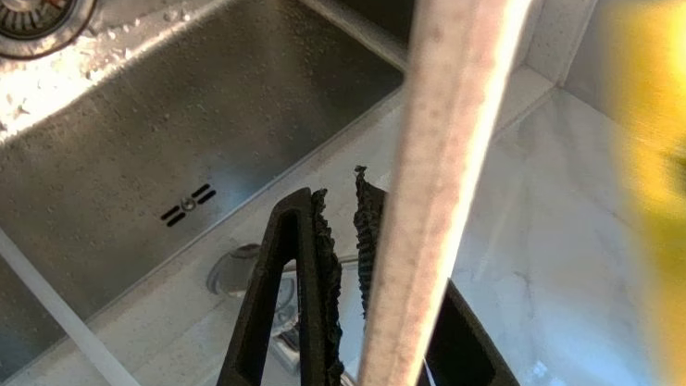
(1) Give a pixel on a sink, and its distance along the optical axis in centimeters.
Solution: (77, 125), 52.4 cm
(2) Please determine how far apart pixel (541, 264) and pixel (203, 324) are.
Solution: 32.3 cm or so.
